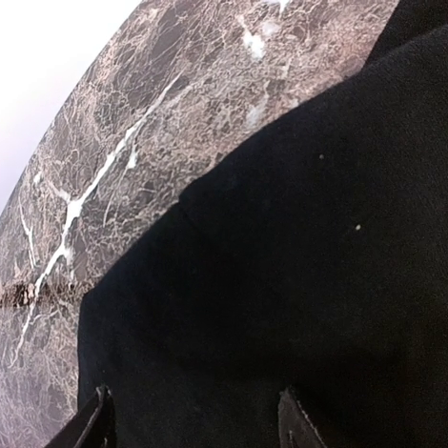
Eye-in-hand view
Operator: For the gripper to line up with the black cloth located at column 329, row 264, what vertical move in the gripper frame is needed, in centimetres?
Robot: up 4.4
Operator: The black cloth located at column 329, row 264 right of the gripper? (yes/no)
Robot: yes
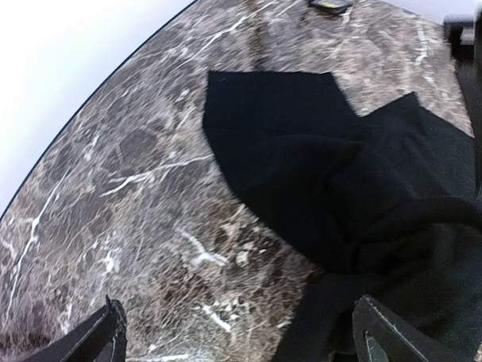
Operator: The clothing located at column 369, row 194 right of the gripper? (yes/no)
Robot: yes
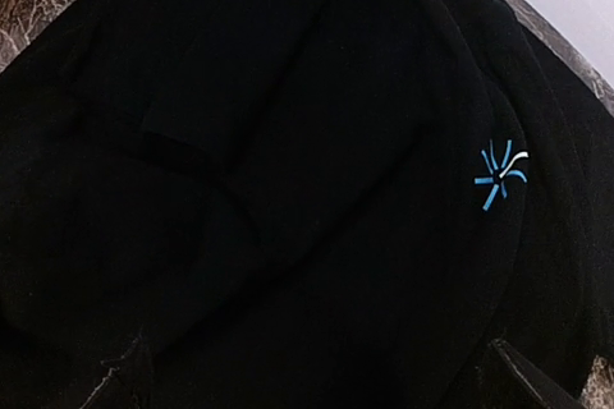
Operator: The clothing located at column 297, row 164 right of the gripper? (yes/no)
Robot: no
